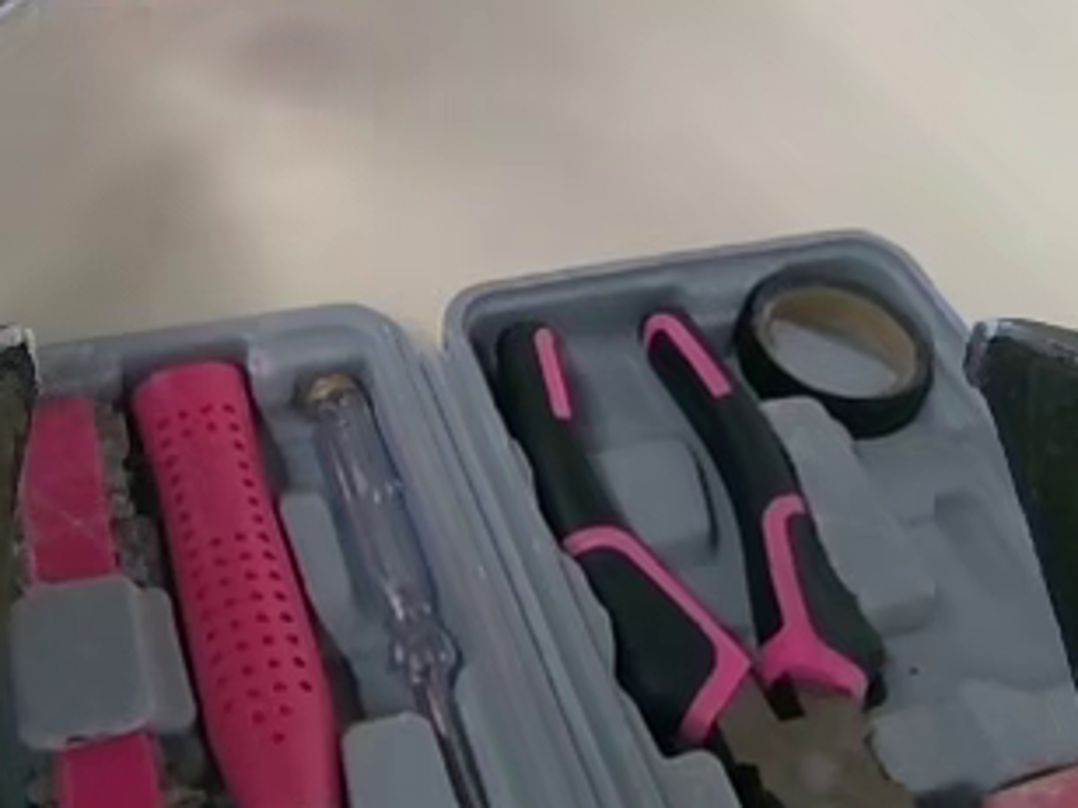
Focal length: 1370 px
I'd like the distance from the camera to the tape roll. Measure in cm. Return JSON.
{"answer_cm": 31.0}
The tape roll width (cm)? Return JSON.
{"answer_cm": 4.3}
